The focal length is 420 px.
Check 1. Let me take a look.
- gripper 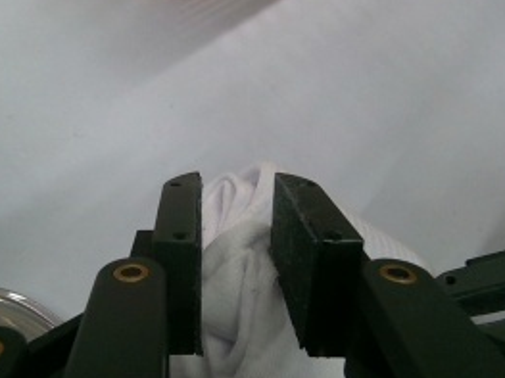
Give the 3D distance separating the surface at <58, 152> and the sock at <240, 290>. around 0.080m
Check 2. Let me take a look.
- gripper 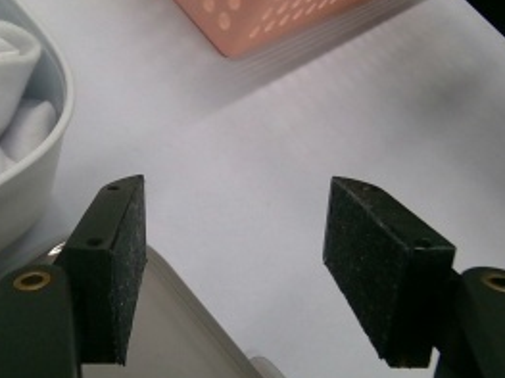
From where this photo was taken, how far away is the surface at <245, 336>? around 0.199m
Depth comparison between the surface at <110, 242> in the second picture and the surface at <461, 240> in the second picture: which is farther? the surface at <461, 240> in the second picture
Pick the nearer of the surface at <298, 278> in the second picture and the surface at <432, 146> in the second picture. the surface at <298, 278> in the second picture
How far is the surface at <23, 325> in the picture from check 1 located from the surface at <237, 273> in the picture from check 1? around 0.064m
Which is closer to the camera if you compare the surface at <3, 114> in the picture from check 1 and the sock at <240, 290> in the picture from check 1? the sock at <240, 290> in the picture from check 1
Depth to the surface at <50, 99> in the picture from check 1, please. around 0.146m
